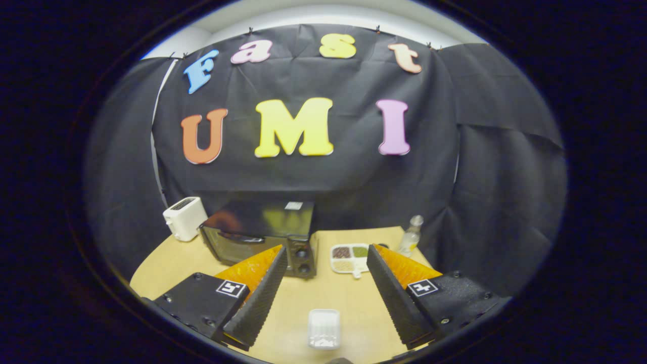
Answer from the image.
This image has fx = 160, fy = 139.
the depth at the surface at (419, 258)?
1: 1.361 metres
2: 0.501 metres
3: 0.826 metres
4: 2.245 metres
2
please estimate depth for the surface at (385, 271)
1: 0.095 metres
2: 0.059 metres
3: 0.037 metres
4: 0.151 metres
1
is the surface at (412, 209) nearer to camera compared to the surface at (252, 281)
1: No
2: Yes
1
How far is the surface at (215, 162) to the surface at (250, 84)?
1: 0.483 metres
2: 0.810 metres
1
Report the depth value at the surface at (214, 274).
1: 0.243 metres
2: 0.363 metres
2
